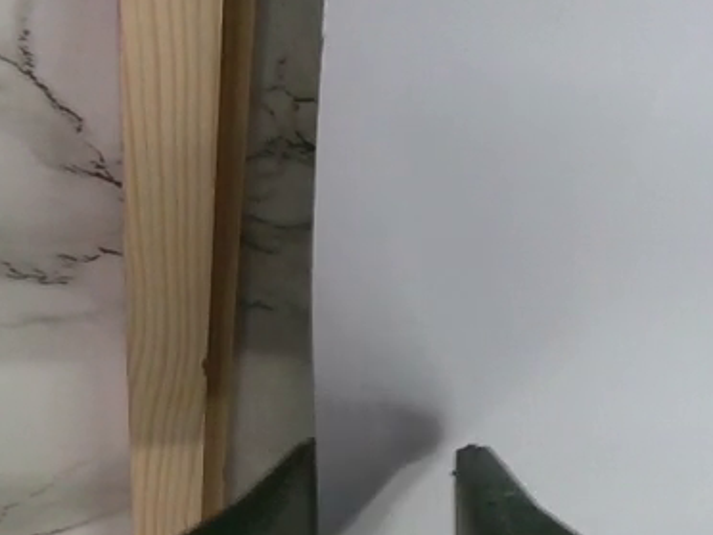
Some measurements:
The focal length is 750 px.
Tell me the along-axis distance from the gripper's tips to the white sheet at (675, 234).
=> about 2.2 in
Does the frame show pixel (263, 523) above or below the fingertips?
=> below
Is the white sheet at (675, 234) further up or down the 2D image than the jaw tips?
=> up
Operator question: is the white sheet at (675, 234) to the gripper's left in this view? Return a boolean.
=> false
